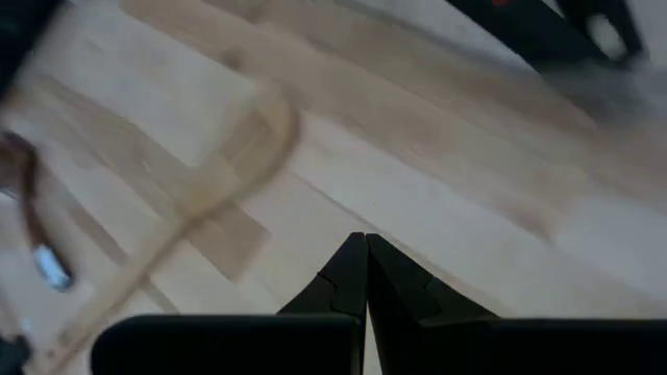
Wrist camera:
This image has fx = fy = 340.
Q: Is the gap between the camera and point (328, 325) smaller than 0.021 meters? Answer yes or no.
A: No.
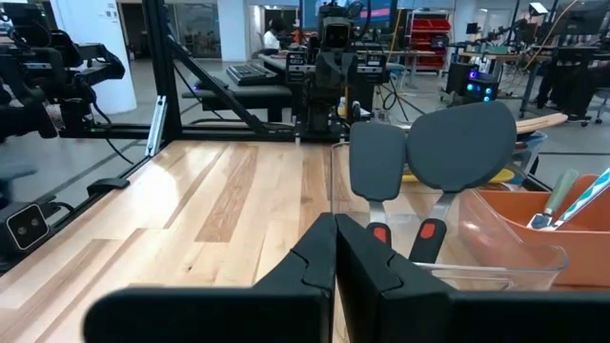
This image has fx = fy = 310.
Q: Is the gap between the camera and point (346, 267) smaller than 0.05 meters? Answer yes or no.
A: No.
